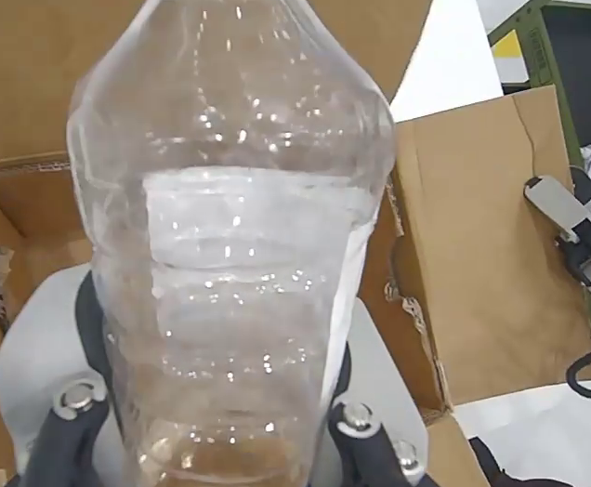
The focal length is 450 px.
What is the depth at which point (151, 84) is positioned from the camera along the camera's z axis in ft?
0.23

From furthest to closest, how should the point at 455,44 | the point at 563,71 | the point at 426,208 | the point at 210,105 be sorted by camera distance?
the point at 563,71 > the point at 455,44 > the point at 426,208 > the point at 210,105

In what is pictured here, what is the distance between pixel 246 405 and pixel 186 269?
0.03m

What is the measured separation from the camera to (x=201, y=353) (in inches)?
3.19

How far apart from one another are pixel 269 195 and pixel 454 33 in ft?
2.20

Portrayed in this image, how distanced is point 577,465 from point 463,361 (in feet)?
4.50

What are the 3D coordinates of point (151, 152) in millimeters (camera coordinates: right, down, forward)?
(-23, -15, 71)

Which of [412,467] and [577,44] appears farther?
[577,44]

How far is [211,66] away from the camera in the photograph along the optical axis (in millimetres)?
72

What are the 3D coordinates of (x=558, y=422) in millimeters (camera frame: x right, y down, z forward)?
(802, 541, 1386)

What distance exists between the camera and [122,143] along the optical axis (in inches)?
2.82

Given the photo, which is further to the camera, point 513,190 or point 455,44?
point 455,44

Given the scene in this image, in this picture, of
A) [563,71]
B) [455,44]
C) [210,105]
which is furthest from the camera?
[563,71]

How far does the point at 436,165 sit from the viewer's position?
344 mm

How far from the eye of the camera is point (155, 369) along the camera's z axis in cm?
8.3

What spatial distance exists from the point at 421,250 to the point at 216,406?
0.27 metres

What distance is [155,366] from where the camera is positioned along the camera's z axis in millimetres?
83

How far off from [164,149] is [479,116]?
0.33 metres

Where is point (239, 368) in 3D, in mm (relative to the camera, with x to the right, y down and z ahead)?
(-11, 24, 83)

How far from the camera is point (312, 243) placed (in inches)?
3.19

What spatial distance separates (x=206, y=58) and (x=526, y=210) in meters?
0.33

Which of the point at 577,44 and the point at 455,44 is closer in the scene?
the point at 455,44

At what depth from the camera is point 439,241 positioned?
0.34 m
